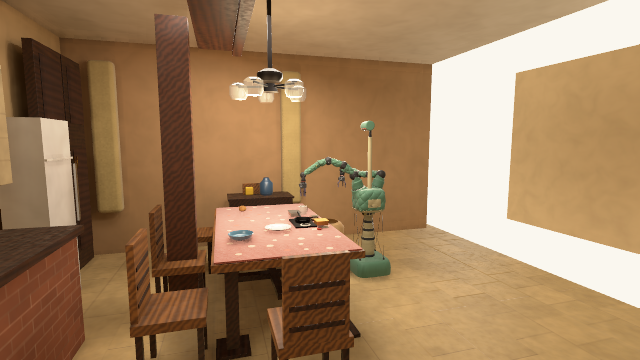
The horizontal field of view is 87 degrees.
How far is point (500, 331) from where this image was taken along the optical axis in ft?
9.646

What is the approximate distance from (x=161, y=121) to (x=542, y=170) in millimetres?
6503

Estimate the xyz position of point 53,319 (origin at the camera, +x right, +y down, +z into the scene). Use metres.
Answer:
(-1.804, 0.944, 2.307)

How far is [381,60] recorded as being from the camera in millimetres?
5820

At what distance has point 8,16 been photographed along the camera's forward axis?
3429mm

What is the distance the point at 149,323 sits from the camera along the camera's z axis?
7.080 feet

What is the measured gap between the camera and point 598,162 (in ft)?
17.818

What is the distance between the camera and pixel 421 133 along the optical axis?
620.0 cm

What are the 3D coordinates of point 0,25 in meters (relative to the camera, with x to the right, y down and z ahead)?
(-3.090, -1.494, 3.296)

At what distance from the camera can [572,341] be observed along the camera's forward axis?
2793 millimetres

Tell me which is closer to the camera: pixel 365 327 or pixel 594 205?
pixel 365 327

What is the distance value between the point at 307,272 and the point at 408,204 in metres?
4.714

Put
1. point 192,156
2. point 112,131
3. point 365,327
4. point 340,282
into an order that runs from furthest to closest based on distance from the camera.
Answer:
1. point 112,131
2. point 192,156
3. point 365,327
4. point 340,282

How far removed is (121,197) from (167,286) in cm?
201.6

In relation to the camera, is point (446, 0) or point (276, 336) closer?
point (276, 336)

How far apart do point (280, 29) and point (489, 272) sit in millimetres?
3983

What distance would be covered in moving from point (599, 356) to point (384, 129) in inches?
164.45

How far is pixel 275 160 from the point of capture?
5.505 metres

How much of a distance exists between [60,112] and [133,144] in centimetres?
107.5

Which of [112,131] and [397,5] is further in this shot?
[112,131]

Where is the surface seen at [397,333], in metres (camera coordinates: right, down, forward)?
(0.662, 1.310, 2.910)

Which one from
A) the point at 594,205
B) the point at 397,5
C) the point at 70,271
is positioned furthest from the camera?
the point at 594,205

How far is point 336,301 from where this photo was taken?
1.951 m
